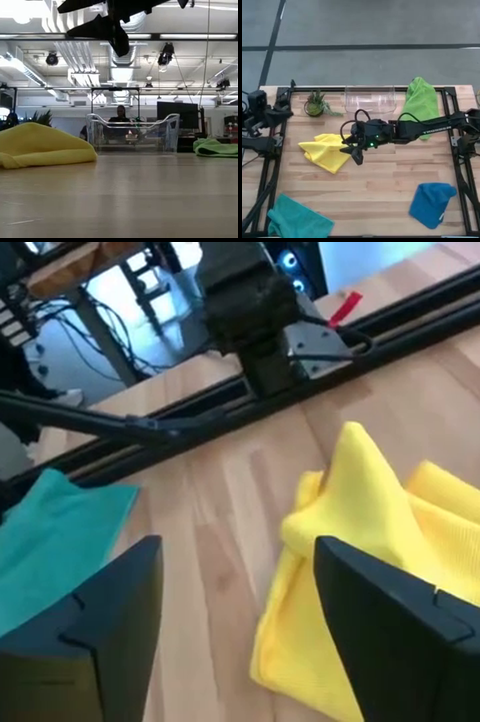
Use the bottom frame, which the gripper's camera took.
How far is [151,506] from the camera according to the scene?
468mm

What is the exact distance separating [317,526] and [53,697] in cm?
31.5

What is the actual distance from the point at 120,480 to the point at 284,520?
0.775 ft

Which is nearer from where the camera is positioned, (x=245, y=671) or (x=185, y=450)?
(x=245, y=671)

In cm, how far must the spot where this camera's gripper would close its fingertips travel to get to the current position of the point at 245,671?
24.4

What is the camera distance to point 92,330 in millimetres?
1425

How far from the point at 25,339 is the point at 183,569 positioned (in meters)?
1.443

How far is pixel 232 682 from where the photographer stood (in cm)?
31.8

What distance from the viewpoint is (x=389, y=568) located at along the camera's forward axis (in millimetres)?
90

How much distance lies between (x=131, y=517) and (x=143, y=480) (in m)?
0.052

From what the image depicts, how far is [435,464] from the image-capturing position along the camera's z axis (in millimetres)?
378

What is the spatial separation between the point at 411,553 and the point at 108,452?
382 millimetres

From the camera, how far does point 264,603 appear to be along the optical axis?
350 millimetres

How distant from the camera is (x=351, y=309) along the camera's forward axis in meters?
0.537

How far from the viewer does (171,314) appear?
107.43 inches

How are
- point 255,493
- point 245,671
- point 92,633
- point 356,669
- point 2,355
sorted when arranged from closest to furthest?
point 92,633 → point 356,669 → point 245,671 → point 255,493 → point 2,355

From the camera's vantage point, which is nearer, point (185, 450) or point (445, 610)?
point (445, 610)

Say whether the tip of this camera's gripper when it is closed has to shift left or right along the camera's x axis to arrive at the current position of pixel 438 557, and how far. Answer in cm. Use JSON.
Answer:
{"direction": "right", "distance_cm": 12.7}

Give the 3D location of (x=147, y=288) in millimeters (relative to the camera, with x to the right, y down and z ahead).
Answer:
(-592, -1234, 2708)

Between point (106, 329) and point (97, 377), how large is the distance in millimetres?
1173

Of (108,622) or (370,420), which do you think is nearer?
(108,622)

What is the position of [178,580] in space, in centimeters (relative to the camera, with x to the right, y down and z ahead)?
(-5.7, 9.0, 39.4)

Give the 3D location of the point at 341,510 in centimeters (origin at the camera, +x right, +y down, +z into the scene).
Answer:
(7.9, 2.2, 34.7)

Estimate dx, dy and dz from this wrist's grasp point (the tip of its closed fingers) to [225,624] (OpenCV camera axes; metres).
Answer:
(-0.014, 0.096, 0.241)

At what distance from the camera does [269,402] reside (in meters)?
0.483

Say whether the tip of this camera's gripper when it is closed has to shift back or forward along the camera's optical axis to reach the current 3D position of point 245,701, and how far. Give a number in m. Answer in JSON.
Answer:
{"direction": "forward", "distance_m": 0.198}

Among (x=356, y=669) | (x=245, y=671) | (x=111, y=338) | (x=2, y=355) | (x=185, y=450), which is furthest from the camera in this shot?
(x=2, y=355)
